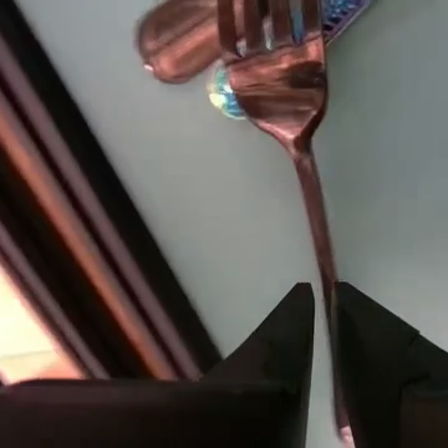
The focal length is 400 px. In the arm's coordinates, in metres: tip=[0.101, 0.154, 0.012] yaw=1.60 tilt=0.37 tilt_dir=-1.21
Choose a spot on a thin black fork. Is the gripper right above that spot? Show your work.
Thin black fork: pixel (298, 118)
Spot straight below the gripper: (341, 252)
Error right in the image ≈ -0.009 m
Error up in the image ≈ 0.046 m
Image right, in the arm's axes = (cos(yaw), sin(yaw)) = (cos(1.60), sin(1.60)) = (-0.029, 1.000)
Image up, in the arm's axes = (-sin(yaw), cos(yaw)) = (-1.000, -0.029)
Move = error right × image right + error up × image up = -0.009 × (-0.029, 1.000) + 0.046 × (-1.000, -0.029) = (-0.046, -0.010) m
Goal = tip + move = (0.101, 0.154) + (-0.046, -0.010) = (0.055, 0.144) m
Length of the move = √((-0.046)² + (-0.010)²) = 0.047 m
Lined up (within 0.02 m)? 0.047 ≥ 0.02, so no
